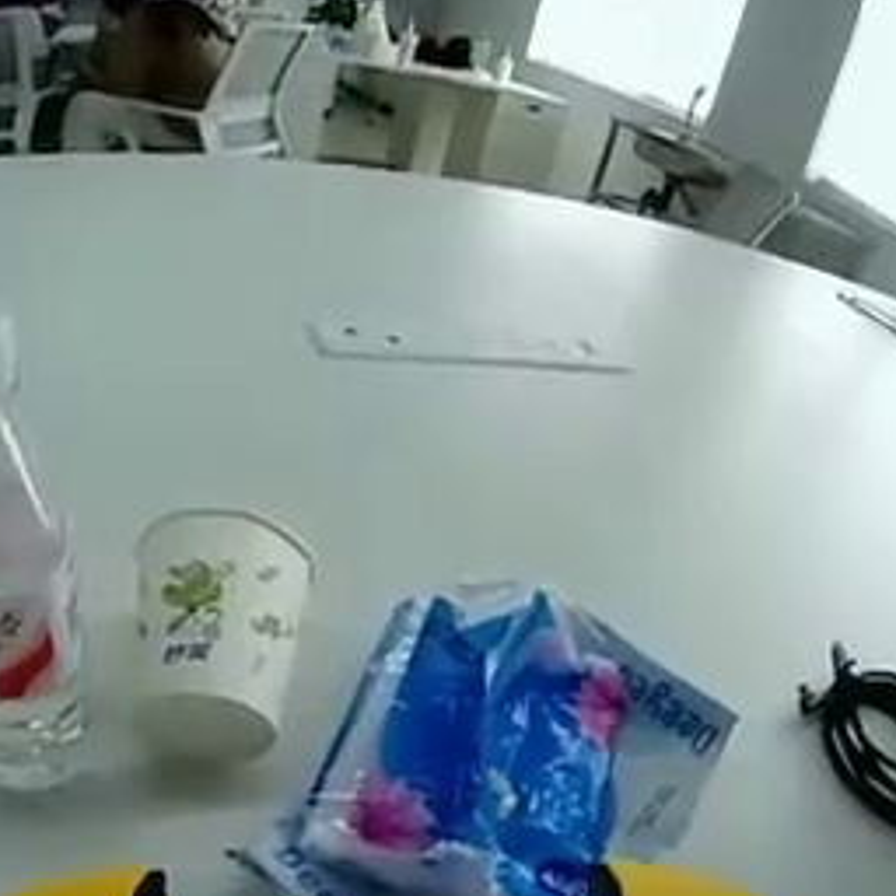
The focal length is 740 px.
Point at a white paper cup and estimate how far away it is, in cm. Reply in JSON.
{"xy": [222, 572], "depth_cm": 26.3}
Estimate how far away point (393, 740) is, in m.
0.266
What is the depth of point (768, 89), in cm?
233.8
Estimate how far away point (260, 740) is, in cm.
25.3
